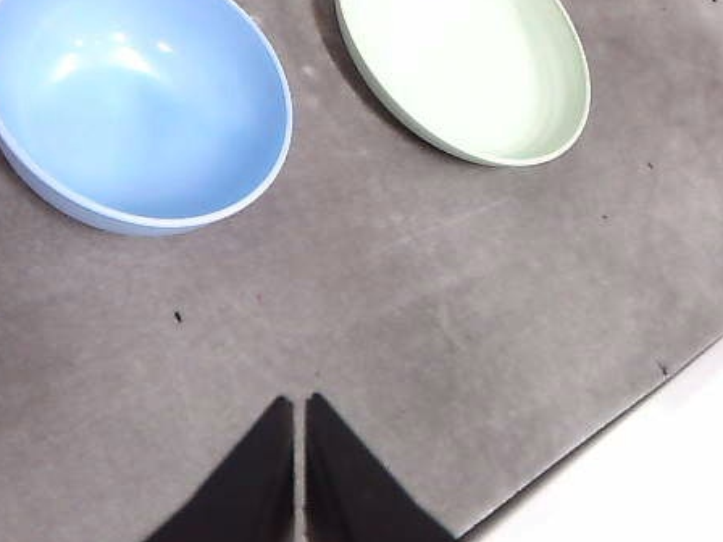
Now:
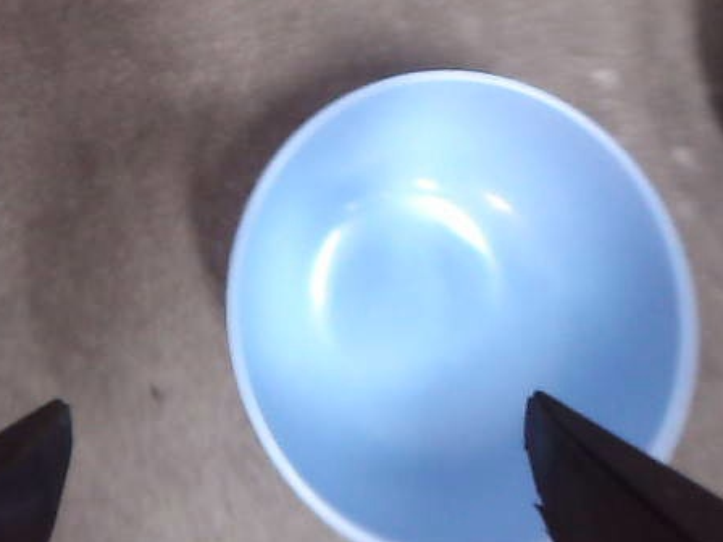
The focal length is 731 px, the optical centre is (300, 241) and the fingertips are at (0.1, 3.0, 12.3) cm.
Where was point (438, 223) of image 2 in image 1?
[128, 66]
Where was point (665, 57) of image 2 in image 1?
[293, 13]
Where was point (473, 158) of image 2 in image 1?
[149, 17]
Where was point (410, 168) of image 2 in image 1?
[104, 21]
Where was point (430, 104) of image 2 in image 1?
out of view
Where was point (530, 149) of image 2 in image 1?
[189, 14]
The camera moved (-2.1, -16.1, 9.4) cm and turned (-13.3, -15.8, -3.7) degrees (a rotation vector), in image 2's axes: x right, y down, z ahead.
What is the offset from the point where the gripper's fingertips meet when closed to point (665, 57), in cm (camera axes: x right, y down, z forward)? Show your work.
Same point in image 1: (293, 13)
Lens distortion: small
With the camera's turn undone = (293, 13) rotated by (13.3, 15.8, 3.7) degrees = (535, -200)
Parallax in y = -200 - 57 = -257 px
Pixels from centre = -200 - 241 = -441 px
Depth = (focal length · move down - pixels from centre · move ahead) / parallax = (731 · (-16.1) - (-441) · 9.4) / (-257) = (-11769.1 - (-4145.4)) / (-257) = -7623.7 / (-257) = 29.7 cm
Right of the camera ≈ 14.7 cm
Down from the camera ≈ -7.5 cm
Offset = (right, down, depth) - fingertips = (14.7, -7.5, 29.7) - (0.1, 3.0, 12.3) = (14.6, -10.5, 17.4) cm
Between the fingers? no
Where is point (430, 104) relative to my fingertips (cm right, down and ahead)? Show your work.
Same point in image 1: out of view, so can't triangulate
Depth ≈ 22.0 cm
Right of the camera = (x - centre x) · depth / focal length = (430 - 300) · 22.0 / 731 = 3.9 cm
Down from the camera = (y - centre y) · depth / focal length = (104 - 241) · 22.0 / 731 = -4.1 cm
Offset = (right, down, depth) - fingertips = (3.9, -4.1, 22.0) - (0.1, 3.0, 12.3) = (3.8, -7.1, 9.7) cm
Between the fingers? no
